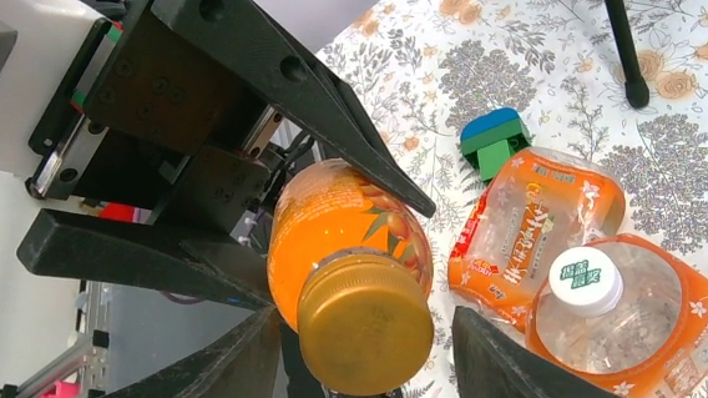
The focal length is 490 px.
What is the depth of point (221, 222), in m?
0.231
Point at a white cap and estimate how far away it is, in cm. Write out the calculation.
Location: (585, 278)
Edges: (560, 255), (613, 308)
Size in the image = √((613 − 560)² + (308 − 255)²) = 75 px
Physical size ≈ 3.3 cm
Distance from the camera = focal length × physical size / size in the image = 490 × 3.3 / 75 = 21.6 cm
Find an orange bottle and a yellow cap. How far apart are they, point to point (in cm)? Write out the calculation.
Orange bottle: at (349, 255), depth ≈ 15.5 cm
Yellow cap: at (365, 326), depth ≈ 13.8 cm
Difference across the image ≈ 2.1 cm
Depth difference = 15.5 − 13.8 = 1.7 cm
Distance = √(difference across the image² + depth difference²) = √(2.1² + 1.7²) = 2.7 cm
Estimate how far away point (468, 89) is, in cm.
57.6
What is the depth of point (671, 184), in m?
0.407
